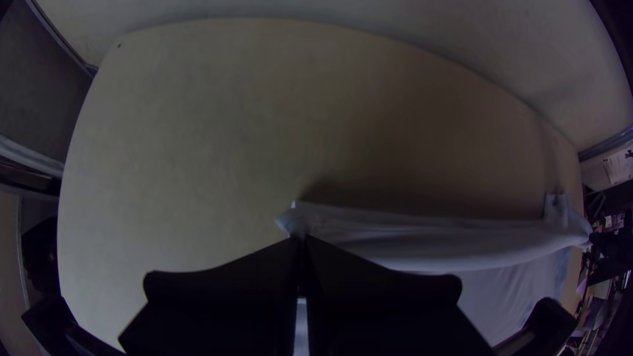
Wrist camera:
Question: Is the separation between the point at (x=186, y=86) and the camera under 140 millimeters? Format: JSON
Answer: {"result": false}

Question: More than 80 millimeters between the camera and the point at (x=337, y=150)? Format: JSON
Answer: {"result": true}

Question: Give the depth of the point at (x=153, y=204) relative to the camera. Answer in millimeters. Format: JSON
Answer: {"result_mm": 183}

